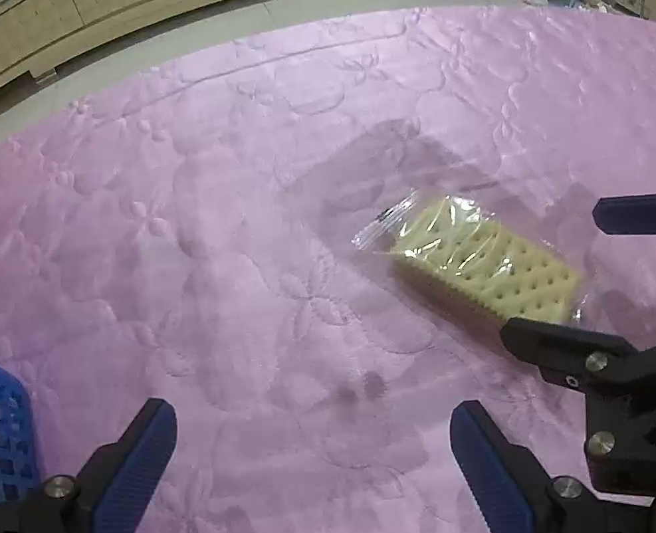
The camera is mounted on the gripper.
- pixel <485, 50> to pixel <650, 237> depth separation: 84 mm.
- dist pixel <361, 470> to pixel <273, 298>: 80 mm.
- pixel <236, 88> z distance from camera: 248 mm.
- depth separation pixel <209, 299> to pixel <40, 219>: 32 mm.
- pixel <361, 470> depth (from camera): 137 mm.
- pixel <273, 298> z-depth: 174 mm.
